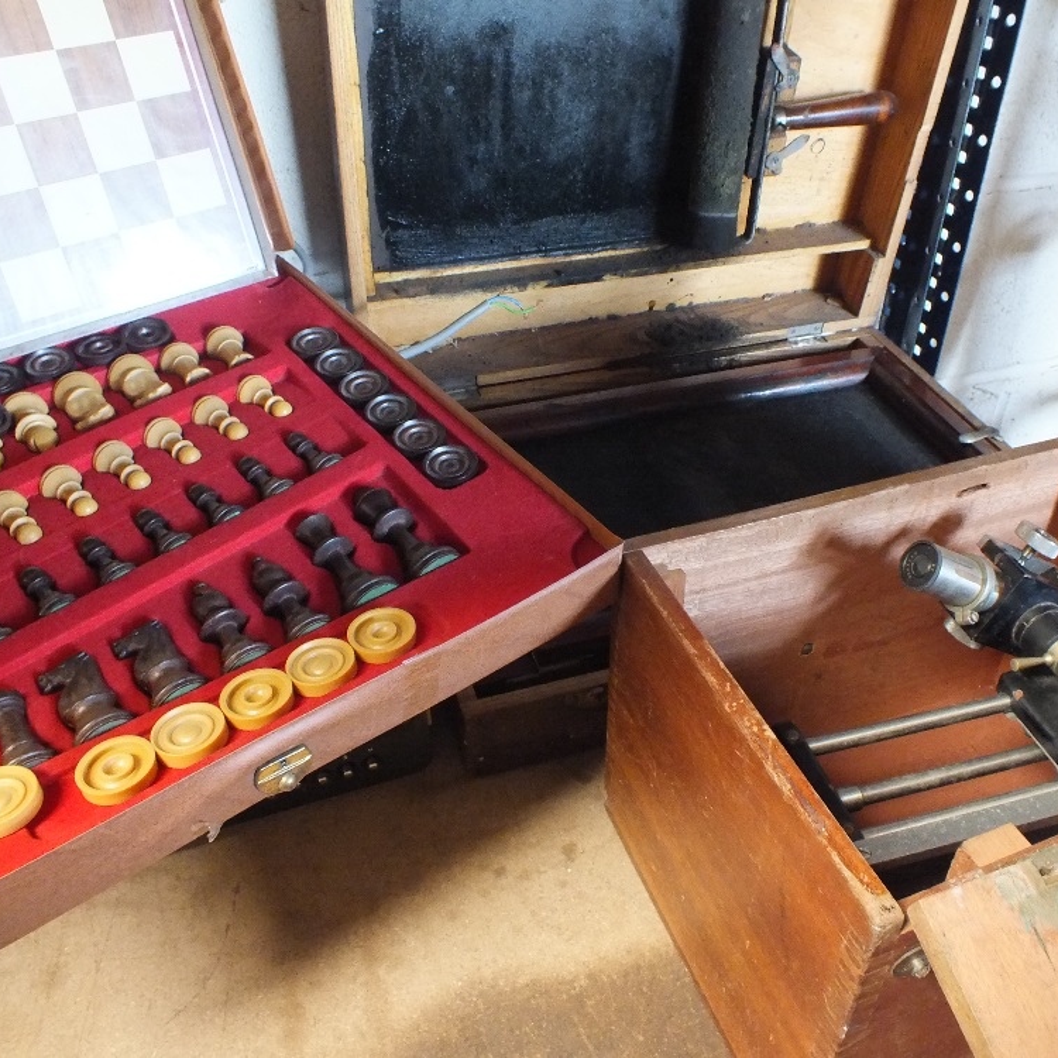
the depth at the chess piece at (342, 562)?
Options: 189.5 centimetres | 333.5 centimetres | 107.7 centimetres | 61.2 centimetres
-> 61.2 centimetres
am i right that the wooden handle at (838, 112) is further from camera than the metal rod at (938, 777)
Options: Yes | No
-> Yes
Find the depth of the spot at pixel (785, 217).
Options: 15.0 centimetres | 27.8 centimetres | 95.4 centimetres | 51.5 centimetres
-> 95.4 centimetres
Calculate the distance from the wooden handle at (838, 112) to the metal rod at (938, 777).
Options: 27.0 centimetres | 45.8 centimetres | 15.9 centimetres | 9.4 centimetres
-> 45.8 centimetres
How far do you reckon the spot at pixel (285, 596) is from the chess piece at (342, 562)?
Options: 2.4 centimetres | 5.0 centimetres | 3.4 centimetres | 7.1 centimetres
-> 3.4 centimetres
What's the additional depth of the spot at pixel (201, 333) compared with the spot at pixel (285, 596)?
Options: 6.0 centimetres | 9.4 centimetres | 3.8 centimetres | 14.6 centimetres
-> 14.6 centimetres
